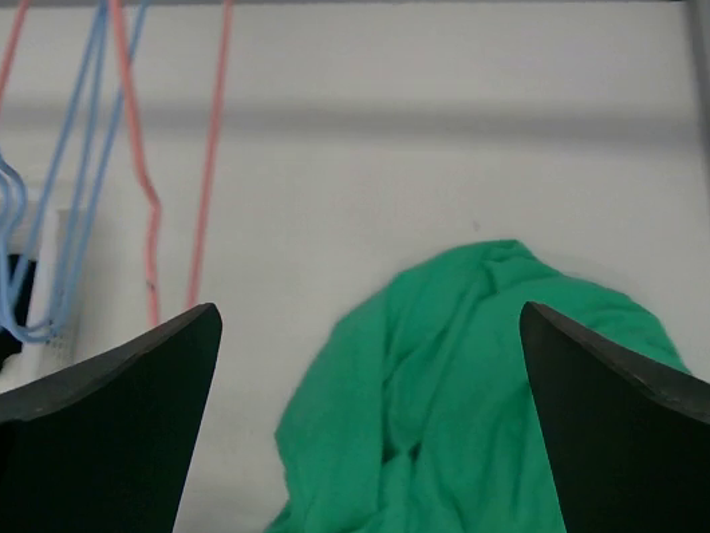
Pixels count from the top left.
1. camera to pixel (551, 181) distance pls
[cm]
54.8 cm
2. Depth to pixel (391, 30), please. [cm]
63.7 cm
3. Tell me the distance from the camera to pixel (646, 277). [cm]
50.4 cm
4. How much distance separates the camera from pixel (535, 79) (cm)?
58.6 cm
5. How far is it from pixel (551, 181) over to pixel (515, 389) (cm)?
22.5 cm
6. Pixel (318, 403) closer than 80 cm to the lens?
Yes
